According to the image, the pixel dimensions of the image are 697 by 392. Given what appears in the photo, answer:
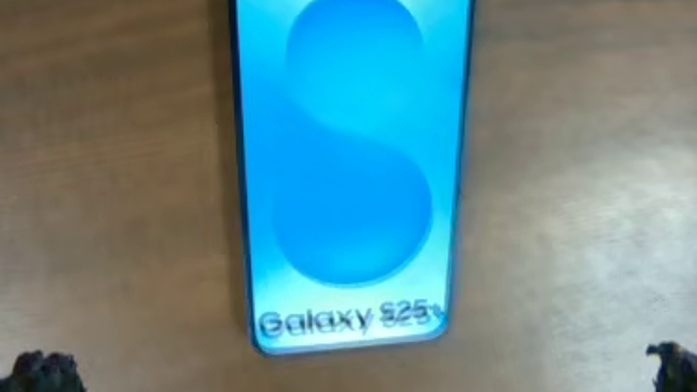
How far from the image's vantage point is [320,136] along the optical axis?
0.195 metres

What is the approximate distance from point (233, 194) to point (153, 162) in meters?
0.028

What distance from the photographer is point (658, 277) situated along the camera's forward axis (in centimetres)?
25.0

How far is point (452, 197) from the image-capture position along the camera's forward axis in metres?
0.211

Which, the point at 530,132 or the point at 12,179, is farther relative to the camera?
the point at 530,132

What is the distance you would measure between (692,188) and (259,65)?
0.177 m

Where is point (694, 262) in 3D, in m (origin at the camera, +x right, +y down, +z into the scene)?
(0.147, 0.028, 0.250)

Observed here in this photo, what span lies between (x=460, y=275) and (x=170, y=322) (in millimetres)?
109

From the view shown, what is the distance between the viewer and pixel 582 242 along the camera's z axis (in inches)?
9.32

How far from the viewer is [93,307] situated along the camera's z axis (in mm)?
214

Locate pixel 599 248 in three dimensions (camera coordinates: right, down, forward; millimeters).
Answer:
(101, 21, 239)

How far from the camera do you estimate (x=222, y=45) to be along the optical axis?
7.38 inches

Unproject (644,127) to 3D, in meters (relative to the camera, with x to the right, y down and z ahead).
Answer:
(0.112, -0.026, 0.222)

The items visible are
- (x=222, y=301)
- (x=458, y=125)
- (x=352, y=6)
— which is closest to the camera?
(x=352, y=6)

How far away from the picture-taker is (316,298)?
0.713ft

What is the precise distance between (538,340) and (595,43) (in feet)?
0.405

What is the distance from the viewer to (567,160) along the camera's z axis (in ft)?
0.728

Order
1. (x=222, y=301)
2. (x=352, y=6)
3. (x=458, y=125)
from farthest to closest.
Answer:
(x=222, y=301) → (x=458, y=125) → (x=352, y=6)

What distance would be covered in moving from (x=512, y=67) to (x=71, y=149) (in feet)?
0.481

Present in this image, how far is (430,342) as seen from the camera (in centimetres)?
24.3

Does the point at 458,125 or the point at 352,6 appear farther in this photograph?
the point at 458,125

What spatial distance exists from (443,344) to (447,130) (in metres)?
0.093
